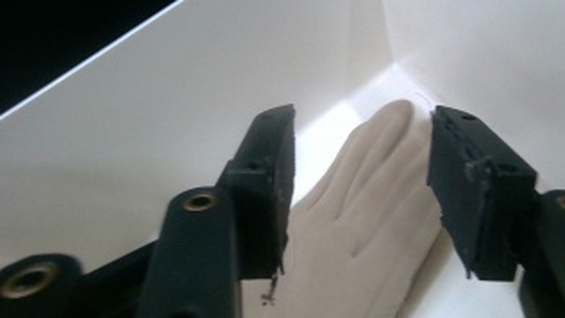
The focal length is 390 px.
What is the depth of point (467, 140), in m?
0.086
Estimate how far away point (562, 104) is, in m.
0.166
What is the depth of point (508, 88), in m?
0.193
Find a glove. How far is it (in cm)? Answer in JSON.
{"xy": [367, 202], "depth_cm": 21.9}
